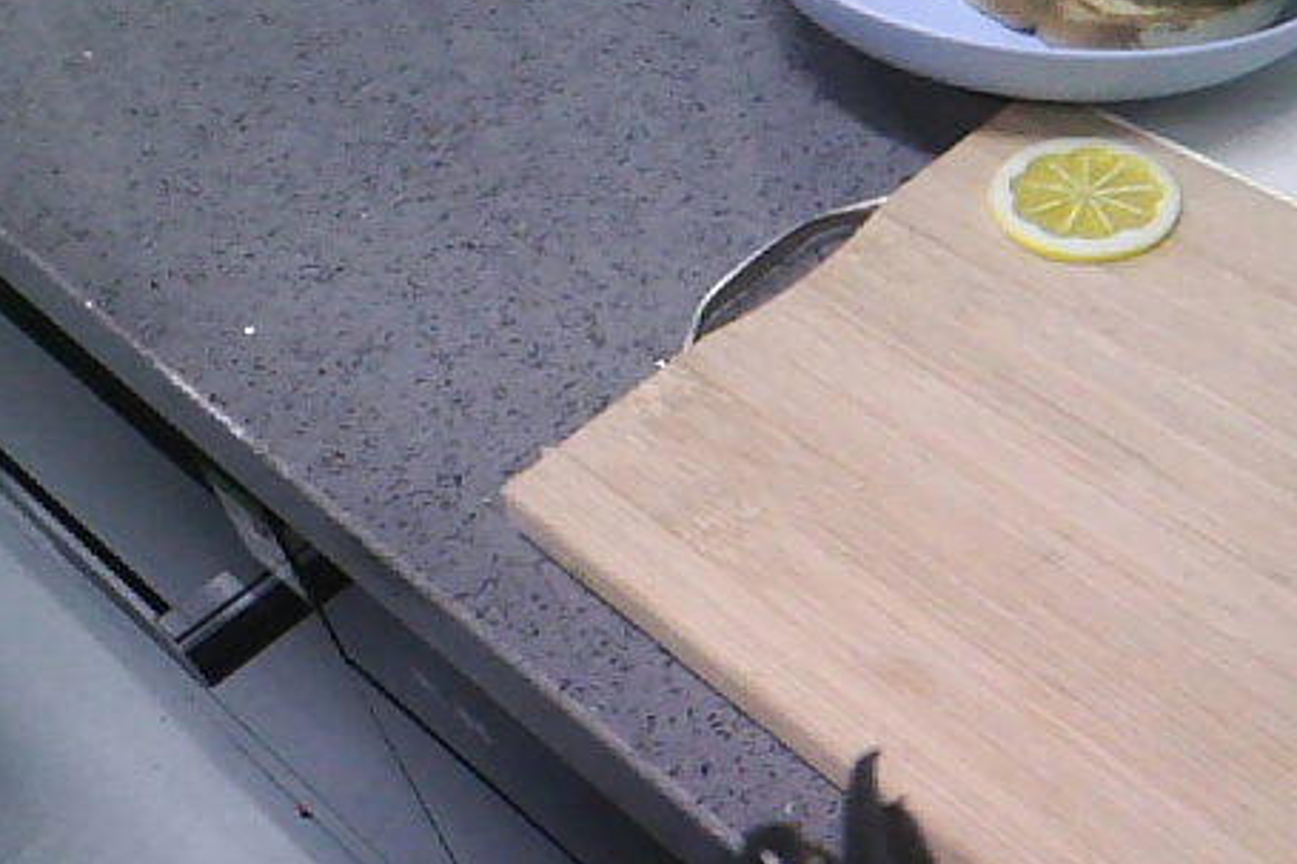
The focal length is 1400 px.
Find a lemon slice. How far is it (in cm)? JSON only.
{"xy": [1076, 198], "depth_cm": 43.7}
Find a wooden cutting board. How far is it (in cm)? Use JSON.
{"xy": [1264, 591], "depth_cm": 34.7}
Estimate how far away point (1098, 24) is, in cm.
46.3
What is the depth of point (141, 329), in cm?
44.2
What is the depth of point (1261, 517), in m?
0.36
